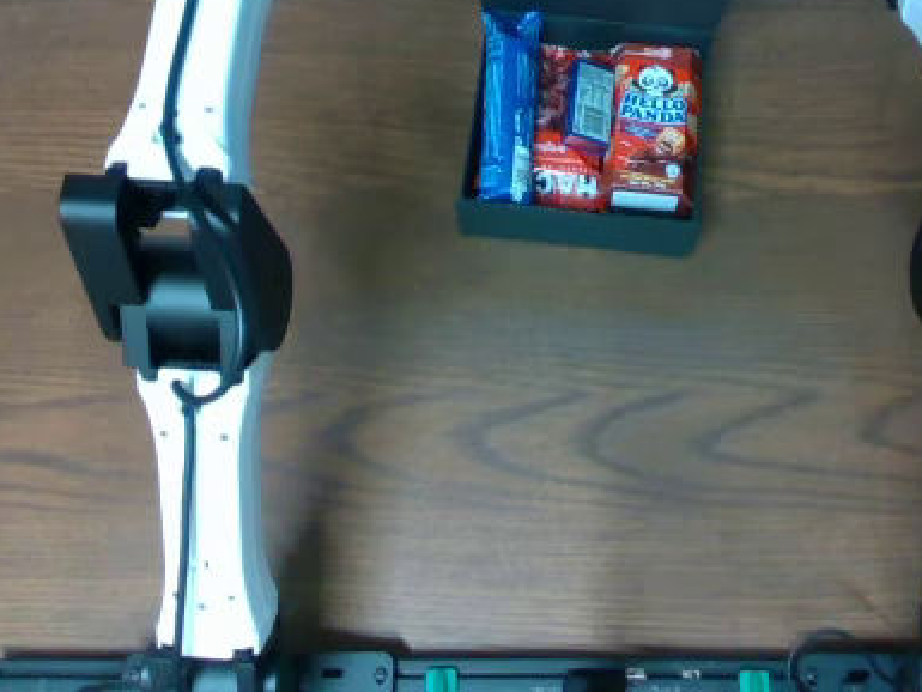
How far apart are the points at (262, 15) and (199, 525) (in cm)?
29.9
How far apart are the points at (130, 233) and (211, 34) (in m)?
0.120
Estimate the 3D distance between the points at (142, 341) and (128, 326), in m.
0.011
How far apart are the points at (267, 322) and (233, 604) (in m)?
0.186
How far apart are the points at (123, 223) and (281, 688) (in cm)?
31.5
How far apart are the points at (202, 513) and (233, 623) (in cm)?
7.6
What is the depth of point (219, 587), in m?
0.655
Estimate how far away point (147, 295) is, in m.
0.588
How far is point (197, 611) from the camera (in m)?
0.659
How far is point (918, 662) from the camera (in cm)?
70.3
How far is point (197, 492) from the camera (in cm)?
63.4
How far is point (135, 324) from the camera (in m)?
0.598
